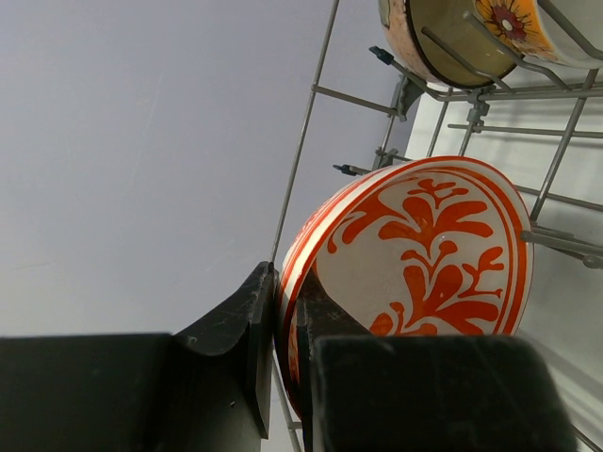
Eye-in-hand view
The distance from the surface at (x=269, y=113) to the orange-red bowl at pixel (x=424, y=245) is 13.0in.
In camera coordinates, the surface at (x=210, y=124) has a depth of 17.1in.
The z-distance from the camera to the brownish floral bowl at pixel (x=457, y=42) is 9.6in.
